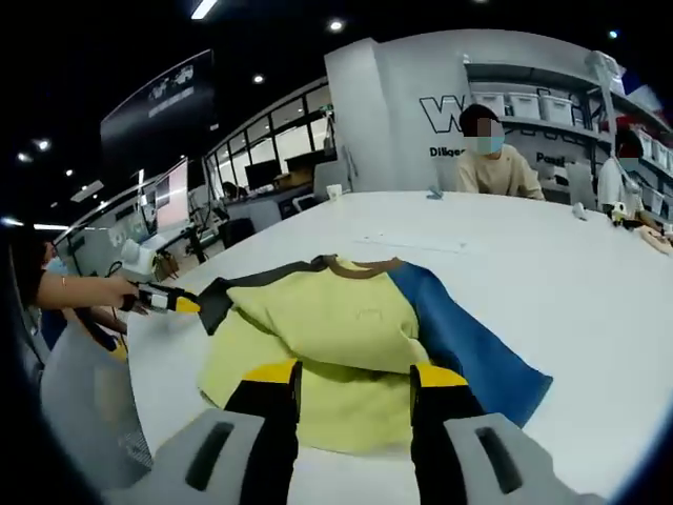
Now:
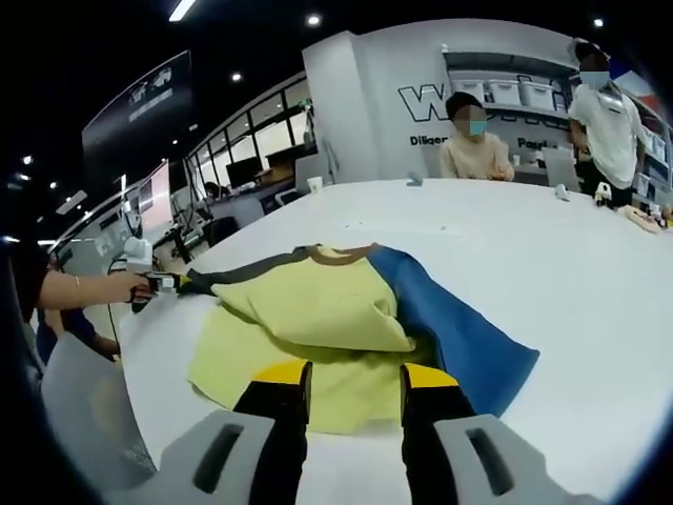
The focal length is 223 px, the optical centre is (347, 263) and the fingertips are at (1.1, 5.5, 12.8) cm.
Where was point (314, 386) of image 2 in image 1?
[330, 403]
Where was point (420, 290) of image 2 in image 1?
[440, 310]
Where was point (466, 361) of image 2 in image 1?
[483, 385]
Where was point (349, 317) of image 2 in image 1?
[368, 334]
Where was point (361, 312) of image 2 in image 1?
[380, 330]
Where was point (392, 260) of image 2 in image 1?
[413, 276]
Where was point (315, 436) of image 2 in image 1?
[331, 455]
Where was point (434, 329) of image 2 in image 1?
[454, 351]
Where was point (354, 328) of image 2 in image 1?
[373, 346]
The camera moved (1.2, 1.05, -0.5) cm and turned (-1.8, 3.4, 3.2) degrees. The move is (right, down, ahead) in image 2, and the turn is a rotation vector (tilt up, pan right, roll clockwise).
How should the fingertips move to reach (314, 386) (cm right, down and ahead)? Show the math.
In image 1: (330, 403)
Lens distortion: too large to triangulate
Estimated depth ≈ 19.0 cm
Right of the camera ≈ -3.2 cm
Down from the camera ≈ 11.9 cm
From the fingertips = (right, down, depth) - fingertips = (-3.2, 11.9, 19.0) - (1.1, 5.5, 12.8) = (-4.3, 6.4, 6.2) cm
Between the fingers? no
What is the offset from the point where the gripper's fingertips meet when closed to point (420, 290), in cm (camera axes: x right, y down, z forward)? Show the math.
In image 1: (440, 310)
Lens distortion: small
Without the rotation = (440, 310) rotated by (1.8, -3.4, -3.2) degrees = (427, 297)
Parallax in x = 427 - 420 = 7 px, too small to triangulate
Estimated depth ≈ 26.4 cm
Right of the camera ≈ 8.9 cm
Down from the camera ≈ 3.4 cm
From the fingertips = (right, down, depth) - fingertips = (8.9, 3.4, 26.4) - (1.1, 5.5, 12.8) = (7.8, -2.1, 13.6) cm
Between the fingers? no
